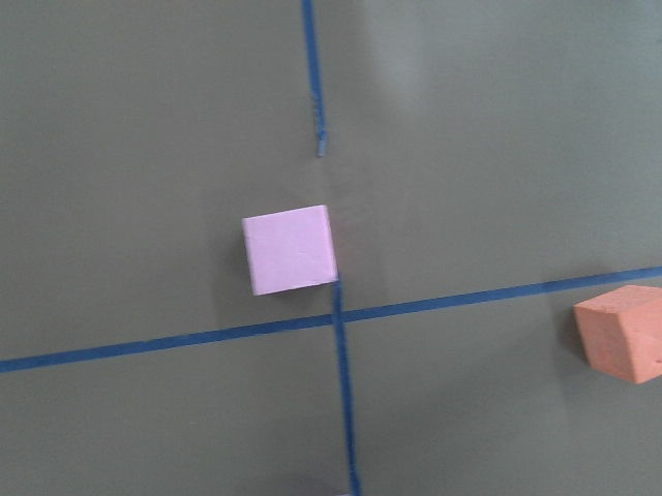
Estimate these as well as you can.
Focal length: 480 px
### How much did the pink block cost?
The photo can't tell me what it cost.

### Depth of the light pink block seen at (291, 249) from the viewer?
Its depth is about 364mm.

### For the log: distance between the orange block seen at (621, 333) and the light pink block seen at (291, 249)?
Best guess: 277mm.

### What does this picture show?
It shows a pink block and a reddish-orange block on a dark grey surface marked with thin blue lines.

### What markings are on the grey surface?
It has thin blue lines on it, two of which cross.

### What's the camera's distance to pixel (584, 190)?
About 453mm.

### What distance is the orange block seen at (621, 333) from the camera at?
391mm from the camera.

